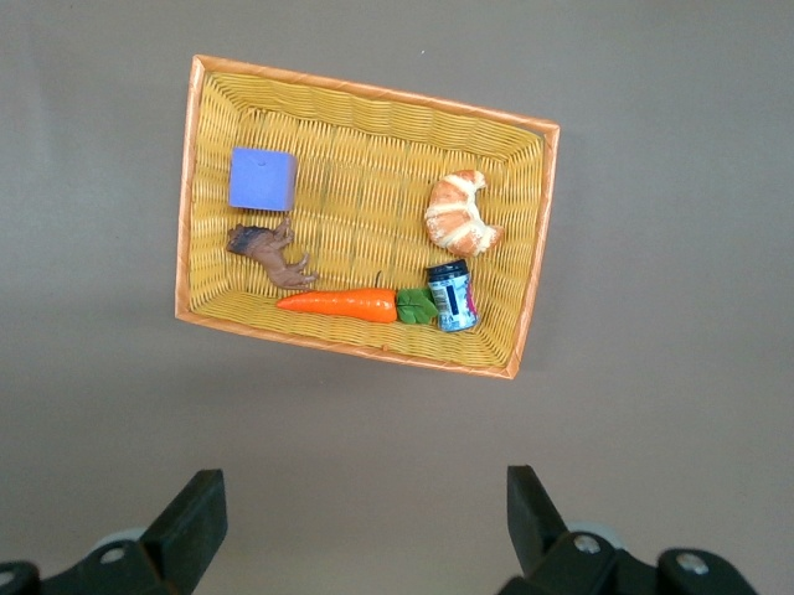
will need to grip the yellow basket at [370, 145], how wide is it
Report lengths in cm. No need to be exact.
Looks like 39 centimetres.

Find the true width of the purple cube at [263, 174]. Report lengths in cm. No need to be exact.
Just about 7 centimetres.

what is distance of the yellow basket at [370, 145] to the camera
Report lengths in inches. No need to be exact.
About 22 inches from the camera.

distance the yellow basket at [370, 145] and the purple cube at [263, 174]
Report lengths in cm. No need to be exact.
It comes to 13 centimetres.

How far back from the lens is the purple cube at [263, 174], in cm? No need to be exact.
It's roughly 50 centimetres from the lens.

